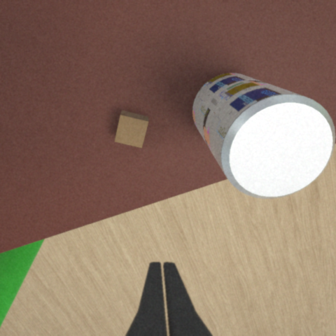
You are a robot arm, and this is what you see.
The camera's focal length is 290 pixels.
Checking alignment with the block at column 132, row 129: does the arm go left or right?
left

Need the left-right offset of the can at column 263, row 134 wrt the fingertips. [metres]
0.059 right

